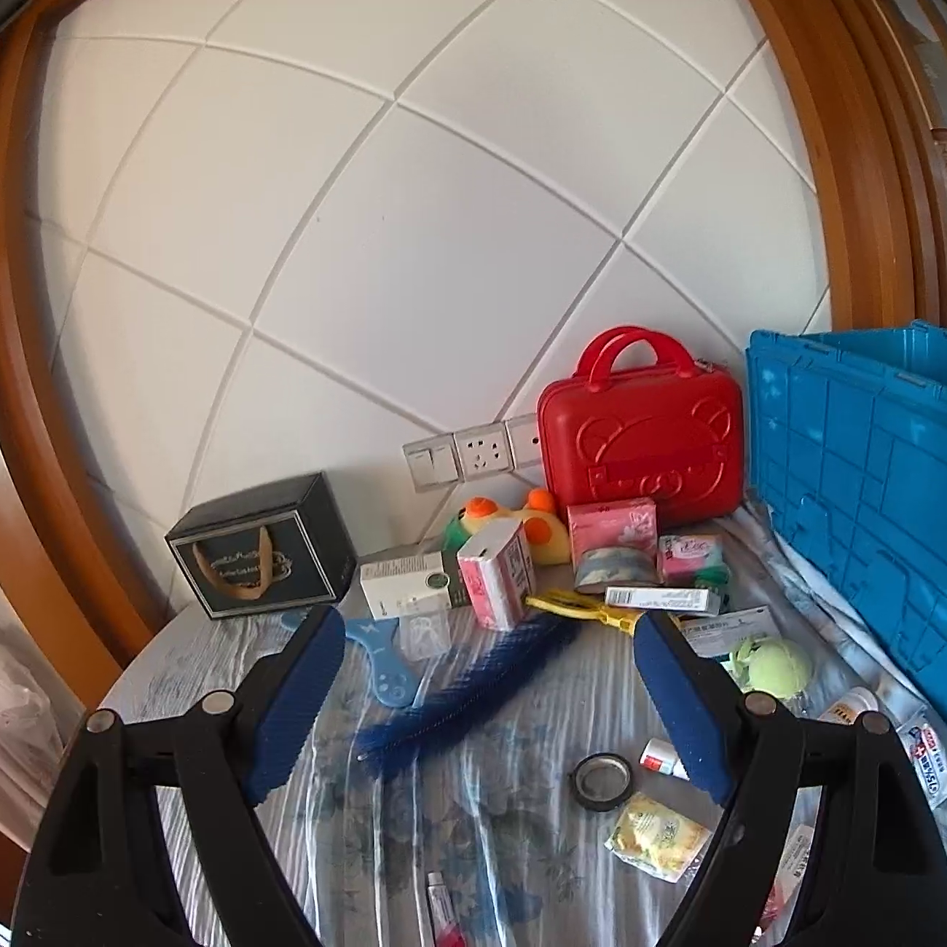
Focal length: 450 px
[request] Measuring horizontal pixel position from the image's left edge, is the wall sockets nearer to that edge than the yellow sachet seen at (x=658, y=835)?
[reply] yes
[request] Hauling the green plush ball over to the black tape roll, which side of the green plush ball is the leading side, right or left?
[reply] left
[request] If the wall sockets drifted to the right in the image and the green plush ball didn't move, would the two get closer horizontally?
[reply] yes
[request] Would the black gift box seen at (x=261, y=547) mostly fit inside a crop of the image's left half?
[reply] yes
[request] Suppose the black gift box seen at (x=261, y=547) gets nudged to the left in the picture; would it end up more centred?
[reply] no
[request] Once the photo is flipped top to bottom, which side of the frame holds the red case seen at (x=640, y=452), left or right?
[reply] right
